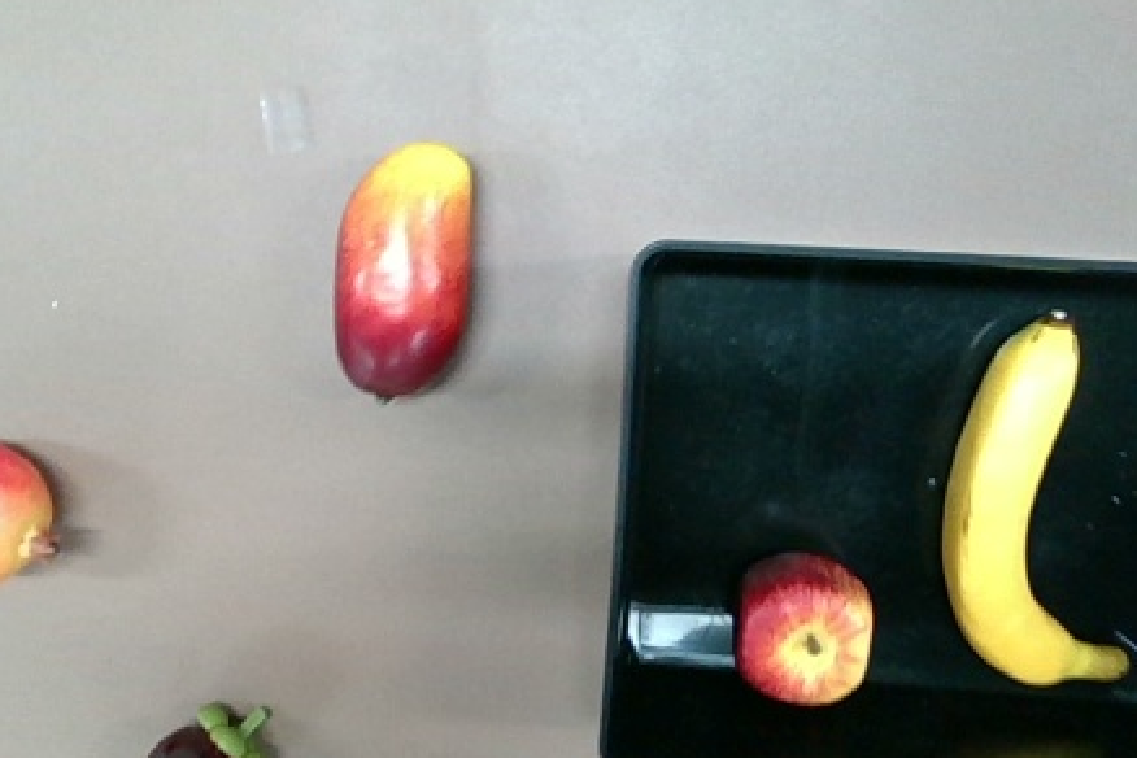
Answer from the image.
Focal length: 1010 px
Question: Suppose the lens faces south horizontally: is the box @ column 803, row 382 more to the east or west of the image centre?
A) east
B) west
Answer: B) west

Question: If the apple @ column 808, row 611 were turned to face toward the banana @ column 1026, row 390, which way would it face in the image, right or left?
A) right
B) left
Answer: A) right

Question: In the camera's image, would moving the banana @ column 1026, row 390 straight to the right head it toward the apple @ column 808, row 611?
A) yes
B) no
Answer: B) no

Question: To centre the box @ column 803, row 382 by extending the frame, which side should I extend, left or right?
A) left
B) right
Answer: B) right

